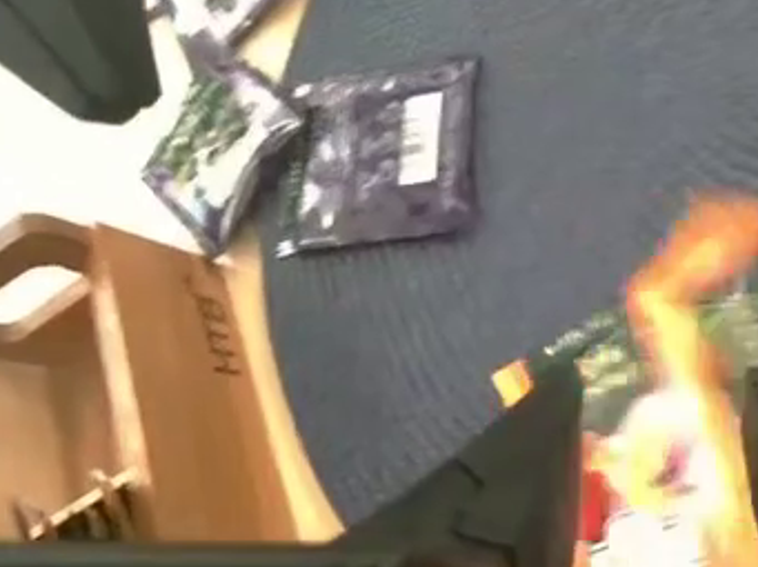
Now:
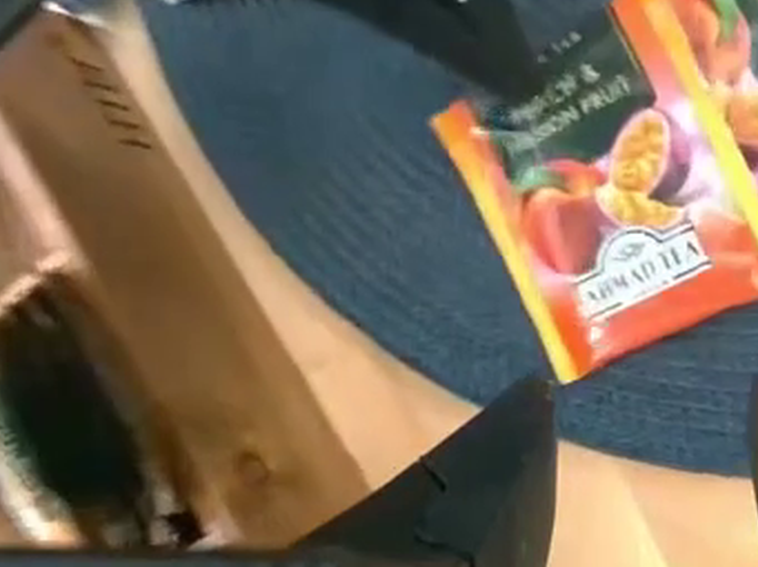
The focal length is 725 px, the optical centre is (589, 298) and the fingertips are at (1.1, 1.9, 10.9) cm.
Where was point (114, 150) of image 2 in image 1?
[207, 376]
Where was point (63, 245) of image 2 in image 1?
[137, 462]
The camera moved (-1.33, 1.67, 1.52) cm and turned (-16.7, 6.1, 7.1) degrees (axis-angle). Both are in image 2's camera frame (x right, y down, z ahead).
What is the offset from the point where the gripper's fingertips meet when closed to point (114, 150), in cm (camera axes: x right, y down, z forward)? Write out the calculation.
In image 1: (207, 376)
Lens distortion: small
With the camera's turn undone = (207, 376) rotated by (16.7, -6.1, -7.1) degrees = (101, 217)
Parallax in y = 217 - 150 = 67 px
Pixels from centre = 217 - 298 = -81 px
Depth = (focal length · move down - pixels from centre · move ahead) / parallax = (725 · 1.67 - (-81) · 1.52) / 67 = (1210.75 - (-123.12)) / 67 = 1333.87 / 67 = 19.9 cm
Right of the camera ≈ -13.2 cm
Down from the camera ≈ -4.1 cm
From the fingertips = (right, down, depth) - fingertips = (-13.2, -4.1, 19.9) - (1.1, 1.9, 10.9) = (-14.3, -6.0, 9.0) cm
If I closed now, would that point be between the fingertips? no
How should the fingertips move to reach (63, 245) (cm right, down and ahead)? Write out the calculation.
In image 1: (137, 462)
Lens distortion: small
With the camera's turn undone = (137, 462) rotated by (16.7, -6.1, -7.1) degrees = (53, 314)
Parallax in y = 314 - 245 = 69 px
Pixels from centre = 314 - 298 = 16 px
Depth = (focal length · move down - pixels from centre · move ahead) / parallax = (725 · 1.67 - 16 · 1.52) / 69 = (1210.75 - 24.32) / 69 = 1186.43 / 69 = 17.2 cm
Right of the camera = (x - centre x) · depth / focal length = (63 - 589) · 17.2 / 725 = -12.5 cm
Down from the camera = (y - centre y) · depth / focal length = (245 - 298) · 17.2 / 725 = -1.3 cm
From the fingertips = (right, down, depth) - fingertips = (-12.5, -1.3, 17.2) - (1.1, 1.9, 10.9) = (-13.6, -3.2, 6.3) cm
If I closed now, would that point be between the fingertips? no
